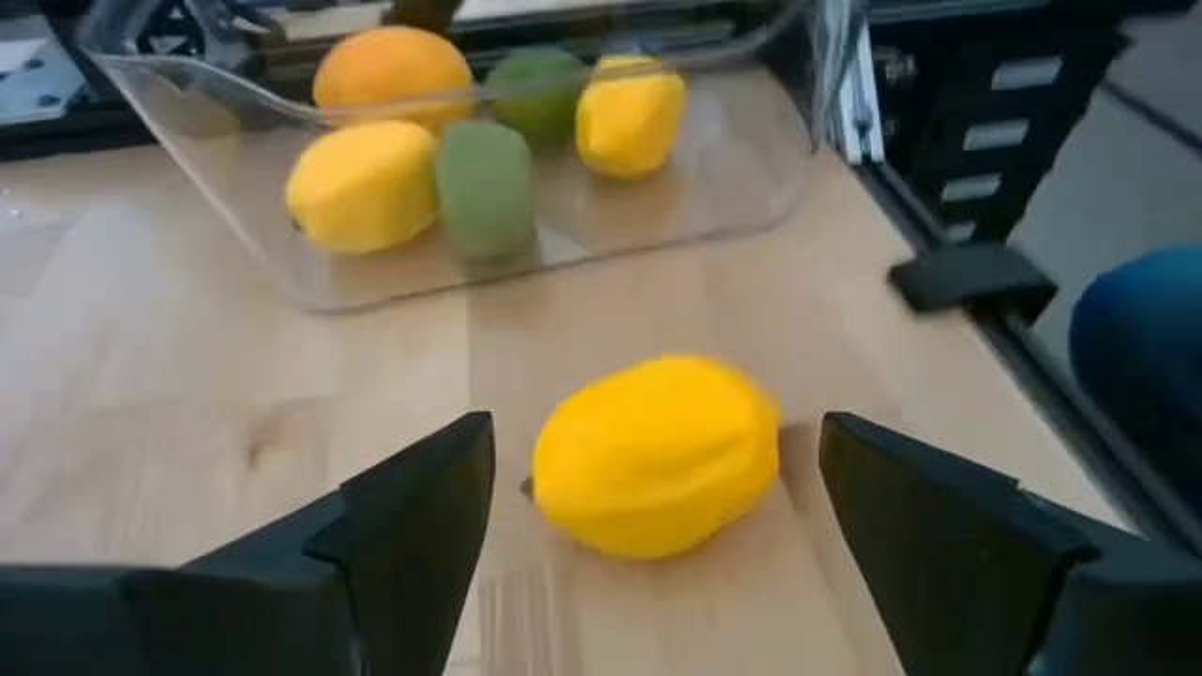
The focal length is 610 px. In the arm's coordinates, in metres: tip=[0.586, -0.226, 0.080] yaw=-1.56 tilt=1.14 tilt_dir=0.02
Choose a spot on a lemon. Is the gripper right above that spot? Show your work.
Lemon: at (658, 457)
Where the gripper would land: (654, 620)
Error right in the picture ≈ 0.001 m
Error up in the picture ≈ 0.024 m
Picture right, in the arm's axes = (cos(yaw), sin(yaw)) = (cos(-1.56), sin(-1.56)) = (0.011, -1.000)
Picture up, in the arm's axes = (-sin(yaw), cos(yaw)) = (1.000, 0.011)
Move = error right × picture right + error up × picture up = 0.001 × (0.011, -1.000) + 0.024 × (1.000, 0.011) = (0.024, -0.001) m
Goal = tip + move = (0.586, -0.226) + (0.024, -0.001) = (0.610, -0.227) m
Length of the move = √(0.024² + (-0.001)²) = 0.024 m
Lined up (within 0.02 m)? 0.024 ≥ 0.02, so no
